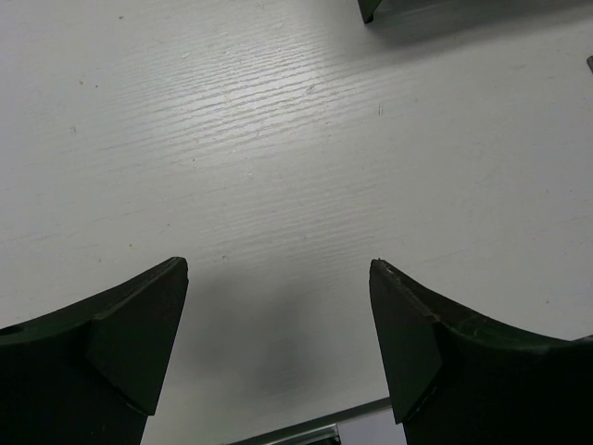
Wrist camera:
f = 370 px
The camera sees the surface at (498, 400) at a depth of 5.8 cm.
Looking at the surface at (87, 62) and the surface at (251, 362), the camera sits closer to the surface at (87, 62).
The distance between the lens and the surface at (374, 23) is 23.6 cm.
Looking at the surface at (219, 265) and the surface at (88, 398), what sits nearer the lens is the surface at (88, 398).
